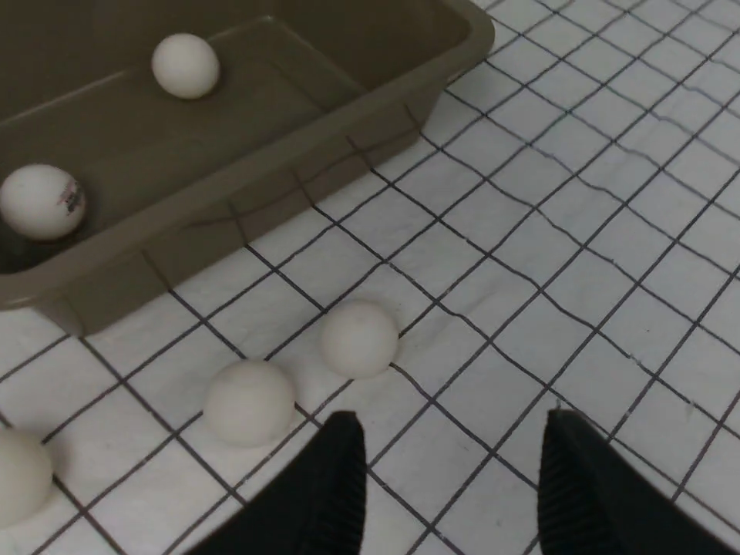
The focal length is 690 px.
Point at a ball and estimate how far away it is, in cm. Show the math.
Location: (186, 60)
Edge pixels: (163, 88), (208, 43)
Apparent size = sqrt((208 - 163)^2 + (88 - 43)^2) = 64 px
True size ≈ 4.0 cm
Depth = focal length * true size / apparent size = 690 * 4.0 / 64 = 43.1 cm
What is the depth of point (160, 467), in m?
0.32
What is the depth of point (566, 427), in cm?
10.6
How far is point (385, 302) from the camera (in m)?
0.39
